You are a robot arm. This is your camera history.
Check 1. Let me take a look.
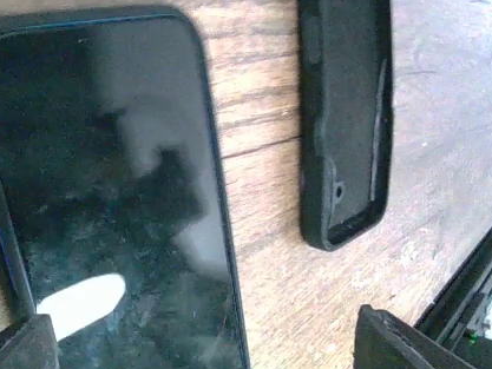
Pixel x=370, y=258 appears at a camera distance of 0.297 m.
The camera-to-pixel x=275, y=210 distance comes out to 0.205 m.
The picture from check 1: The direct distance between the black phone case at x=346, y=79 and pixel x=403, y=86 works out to 0.097 m.
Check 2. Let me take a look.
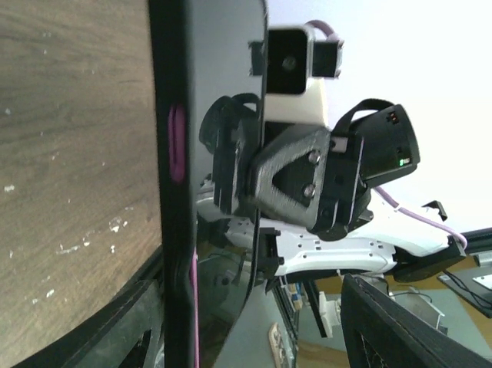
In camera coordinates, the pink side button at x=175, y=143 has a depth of 0.079 m.
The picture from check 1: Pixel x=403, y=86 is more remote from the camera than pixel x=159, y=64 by 0.182 m.
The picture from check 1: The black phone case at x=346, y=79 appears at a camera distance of 0.229 m.
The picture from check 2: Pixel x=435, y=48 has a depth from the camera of 0.611 m.
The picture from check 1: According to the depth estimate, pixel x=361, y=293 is 0.291 m from the camera.
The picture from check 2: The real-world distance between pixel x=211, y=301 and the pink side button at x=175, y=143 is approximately 0.062 m.
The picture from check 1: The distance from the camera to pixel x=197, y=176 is 0.146 m.
